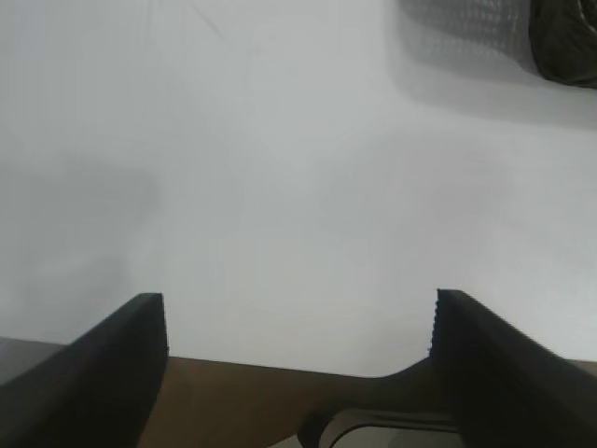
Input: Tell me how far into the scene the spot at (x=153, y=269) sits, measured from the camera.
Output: around 0.301 metres
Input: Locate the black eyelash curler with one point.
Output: not in frame
